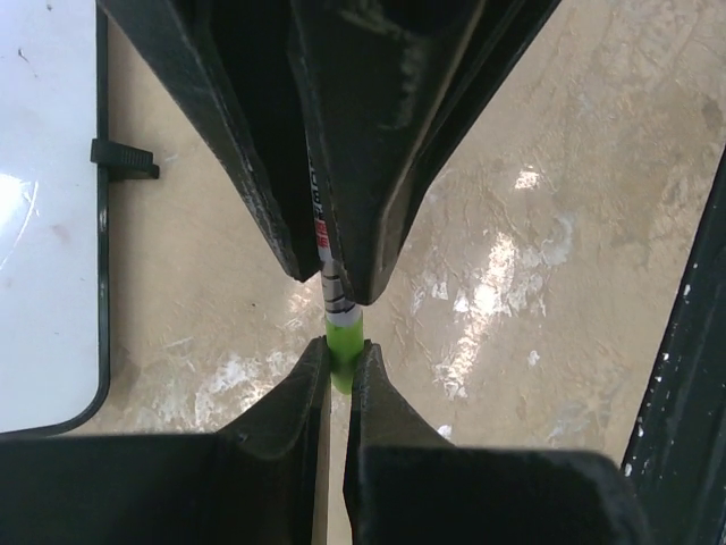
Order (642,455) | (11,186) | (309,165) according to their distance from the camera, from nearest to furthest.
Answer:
1. (309,165)
2. (11,186)
3. (642,455)

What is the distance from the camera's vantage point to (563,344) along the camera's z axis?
268mm

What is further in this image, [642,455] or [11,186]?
[642,455]

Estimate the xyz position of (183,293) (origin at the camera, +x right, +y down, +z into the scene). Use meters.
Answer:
(-0.114, 0.011, 0.269)

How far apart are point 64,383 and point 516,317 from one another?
25.7 cm

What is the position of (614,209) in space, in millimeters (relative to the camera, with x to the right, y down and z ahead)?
(152, -42, 273)

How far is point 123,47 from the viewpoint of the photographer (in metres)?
0.278

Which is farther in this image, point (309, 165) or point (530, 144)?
point (530, 144)

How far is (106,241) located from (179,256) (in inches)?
1.59

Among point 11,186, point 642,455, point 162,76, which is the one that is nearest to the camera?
point 162,76

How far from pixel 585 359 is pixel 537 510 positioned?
26.6cm

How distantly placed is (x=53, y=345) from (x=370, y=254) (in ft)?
0.743

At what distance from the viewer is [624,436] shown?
0.265 meters

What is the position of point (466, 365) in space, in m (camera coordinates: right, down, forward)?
(0.058, 0.054, 0.268)

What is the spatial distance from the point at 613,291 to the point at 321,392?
23.5cm

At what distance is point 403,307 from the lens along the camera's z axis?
0.884 feet

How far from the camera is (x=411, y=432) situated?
0.252 ft

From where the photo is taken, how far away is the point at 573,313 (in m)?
0.270

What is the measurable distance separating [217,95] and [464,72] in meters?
0.039

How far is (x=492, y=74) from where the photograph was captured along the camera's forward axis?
79 millimetres

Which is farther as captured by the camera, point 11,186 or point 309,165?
point 11,186

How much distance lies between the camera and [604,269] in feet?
0.890

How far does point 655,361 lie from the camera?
268 millimetres
